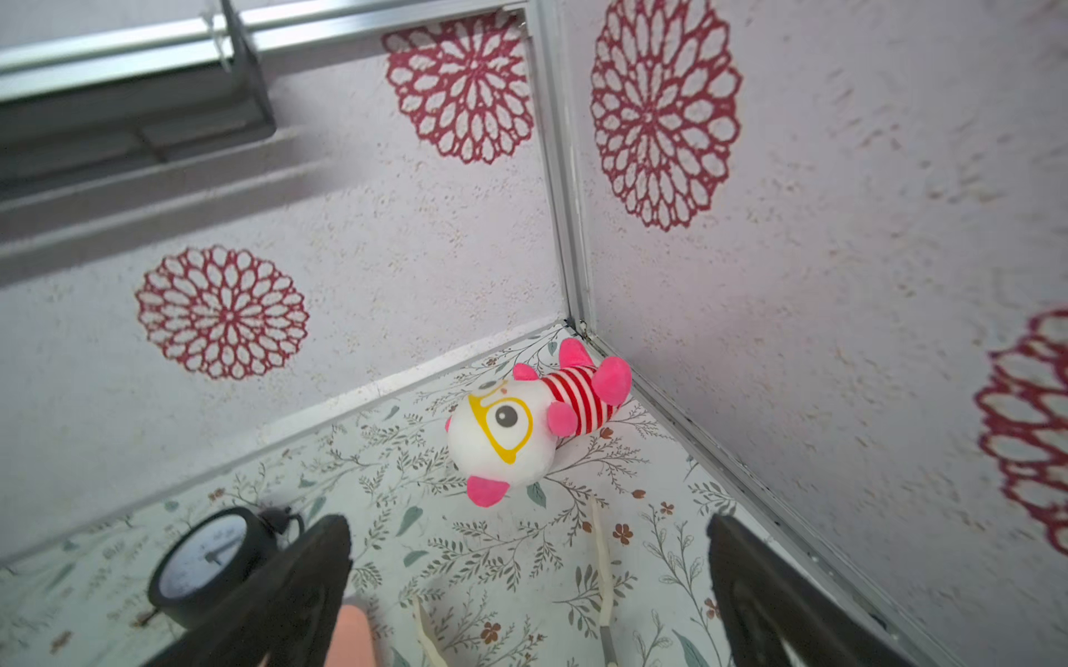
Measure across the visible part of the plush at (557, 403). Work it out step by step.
Actual size ≈ 18.6 cm
Opposite edges: (456, 464), (626, 363)
Size in pixels = √((626 - 456)² + (464 - 363)²) = 198 px
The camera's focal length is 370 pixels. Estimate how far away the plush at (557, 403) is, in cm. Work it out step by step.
Distance from the camera = focal length · actual size / size in pixels = 370 · 18.6 / 198 = 34.8 cm
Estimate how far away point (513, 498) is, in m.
0.37
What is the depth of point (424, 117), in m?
0.46
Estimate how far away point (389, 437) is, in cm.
47.6
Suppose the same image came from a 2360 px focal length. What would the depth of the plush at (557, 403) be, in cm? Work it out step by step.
Distance from the camera = focal length · actual size / size in pixels = 2360 · 18.6 / 198 = 221.7 cm
